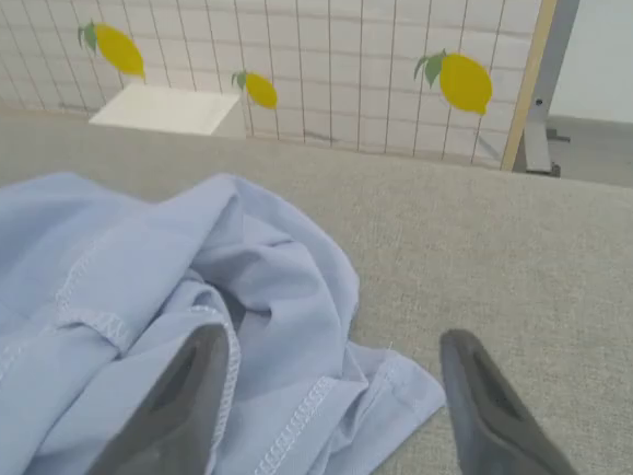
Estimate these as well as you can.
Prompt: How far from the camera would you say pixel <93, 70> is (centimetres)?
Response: roughly 100.0 cm

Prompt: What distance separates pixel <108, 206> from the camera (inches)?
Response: roughly 9.7 in

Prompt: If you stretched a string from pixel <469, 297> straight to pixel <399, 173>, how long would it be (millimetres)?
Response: roughly 136 mm

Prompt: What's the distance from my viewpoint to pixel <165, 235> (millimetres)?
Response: roughly 216 mm

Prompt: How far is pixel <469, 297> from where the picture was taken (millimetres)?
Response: roughly 289 mm

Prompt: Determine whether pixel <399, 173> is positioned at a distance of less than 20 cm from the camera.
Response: nope

